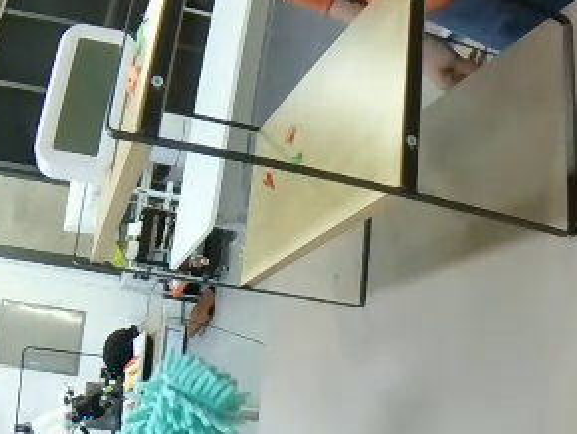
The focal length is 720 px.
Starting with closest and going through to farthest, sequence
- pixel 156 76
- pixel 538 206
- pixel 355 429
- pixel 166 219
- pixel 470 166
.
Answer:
1. pixel 156 76
2. pixel 538 206
3. pixel 470 166
4. pixel 355 429
5. pixel 166 219

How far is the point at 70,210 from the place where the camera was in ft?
16.397

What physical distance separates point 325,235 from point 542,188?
0.635ft

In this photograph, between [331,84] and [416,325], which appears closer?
[331,84]

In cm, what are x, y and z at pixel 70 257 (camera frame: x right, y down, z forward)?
(-176.6, 28.9, 563.6)

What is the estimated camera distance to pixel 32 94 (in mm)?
5508

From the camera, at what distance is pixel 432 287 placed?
74.0cm

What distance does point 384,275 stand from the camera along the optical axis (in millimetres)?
857

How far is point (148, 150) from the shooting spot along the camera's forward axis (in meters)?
0.491

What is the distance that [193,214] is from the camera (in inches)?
90.16

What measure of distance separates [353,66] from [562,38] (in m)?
0.189

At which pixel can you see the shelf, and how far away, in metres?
(333, 56), 0.676 metres

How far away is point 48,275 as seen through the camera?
220.68 inches

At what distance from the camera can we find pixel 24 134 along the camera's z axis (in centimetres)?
548.6

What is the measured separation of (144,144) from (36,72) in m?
5.485

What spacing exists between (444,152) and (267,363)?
58.8cm

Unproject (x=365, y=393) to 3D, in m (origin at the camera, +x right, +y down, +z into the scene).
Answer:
(0.091, 0.212, 0.844)

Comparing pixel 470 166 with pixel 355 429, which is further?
pixel 355 429
